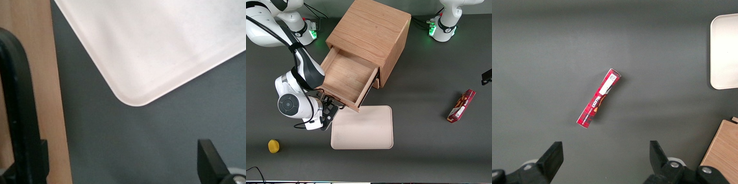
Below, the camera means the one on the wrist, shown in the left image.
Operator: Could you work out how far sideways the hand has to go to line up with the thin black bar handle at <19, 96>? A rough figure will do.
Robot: 4 cm left.
